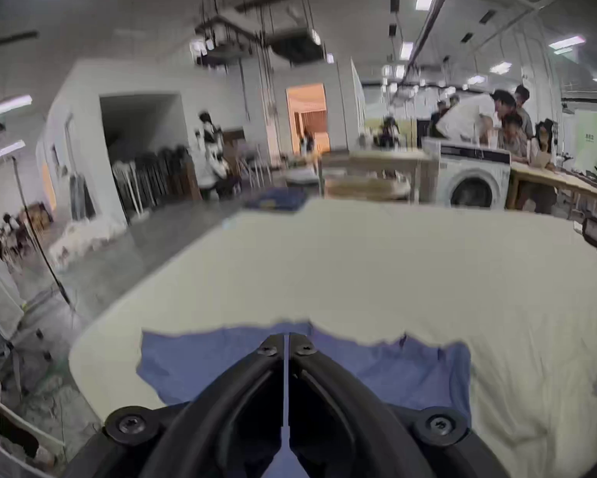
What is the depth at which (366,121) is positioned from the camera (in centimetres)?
650.3

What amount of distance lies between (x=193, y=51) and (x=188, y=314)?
20.778 ft

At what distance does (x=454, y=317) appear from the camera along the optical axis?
338mm

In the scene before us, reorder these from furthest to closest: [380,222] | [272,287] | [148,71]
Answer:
[148,71], [380,222], [272,287]

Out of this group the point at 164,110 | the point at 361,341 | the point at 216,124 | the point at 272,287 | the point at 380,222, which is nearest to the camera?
the point at 361,341

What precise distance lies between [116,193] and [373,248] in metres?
3.862

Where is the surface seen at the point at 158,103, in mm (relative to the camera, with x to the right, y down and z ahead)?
(-3103, -3076, 3651)

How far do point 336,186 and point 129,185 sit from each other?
3327mm

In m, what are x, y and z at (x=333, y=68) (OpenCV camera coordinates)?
(1.039, -4.648, 4.790)

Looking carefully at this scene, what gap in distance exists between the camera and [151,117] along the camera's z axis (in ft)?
12.875

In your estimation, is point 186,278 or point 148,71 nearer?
point 186,278

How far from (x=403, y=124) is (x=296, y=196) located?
7.095 m

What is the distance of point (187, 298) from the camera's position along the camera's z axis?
0.448m

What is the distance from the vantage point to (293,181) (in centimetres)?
392.0

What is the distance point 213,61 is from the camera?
4.150 meters

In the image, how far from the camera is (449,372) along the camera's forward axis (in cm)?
24.7

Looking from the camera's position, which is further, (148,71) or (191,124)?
(191,124)

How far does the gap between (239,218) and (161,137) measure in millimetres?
4952

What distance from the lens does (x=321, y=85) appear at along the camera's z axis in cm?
512.2

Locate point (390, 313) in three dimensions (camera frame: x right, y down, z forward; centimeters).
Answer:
(17.5, 13.9, 37.7)

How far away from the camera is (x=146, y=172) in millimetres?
3451

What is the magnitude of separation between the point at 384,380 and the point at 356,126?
6329 mm

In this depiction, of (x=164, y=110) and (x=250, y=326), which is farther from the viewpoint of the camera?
(x=164, y=110)
